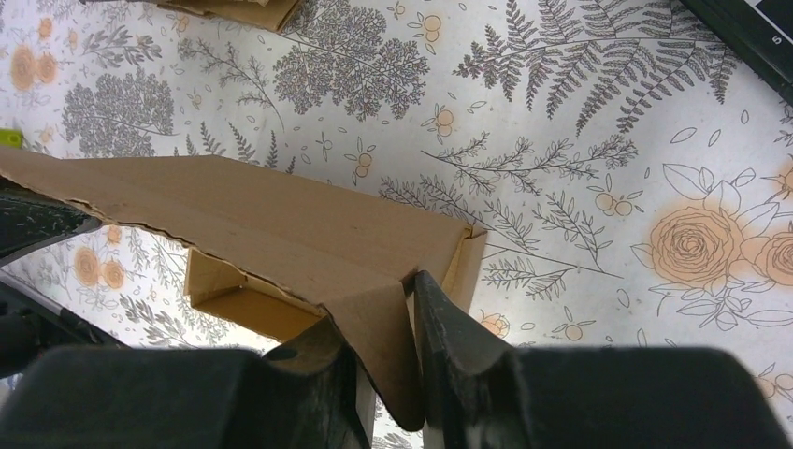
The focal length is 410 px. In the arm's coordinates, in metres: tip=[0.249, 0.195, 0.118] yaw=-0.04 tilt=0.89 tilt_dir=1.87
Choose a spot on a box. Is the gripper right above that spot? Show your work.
Box: at (309, 250)
Going straight down, the gripper lands at: (461, 253)
Offset right in the picture ≈ -0.025 m
Offset up in the picture ≈ 0.012 m
Picture right, in the arm's axes = (cos(yaw), sin(yaw)) = (cos(-0.04), sin(-0.04)) = (0.999, -0.040)
Picture up, in the arm's axes = (-sin(yaw), cos(yaw)) = (0.040, 0.999)
Move = offset right × picture right + offset up × picture up = -0.025 × (0.999, -0.040) + 0.012 × (0.040, 0.999) = (-0.024, 0.013) m
New position = tip + move = (0.249, 0.195) + (-0.024, 0.013) = (0.225, 0.208) m
Distance to move = √((-0.024)² + 0.013²) = 0.027 m
Lined up (within 0.02 m)? 0.027 ≥ 0.02, so no
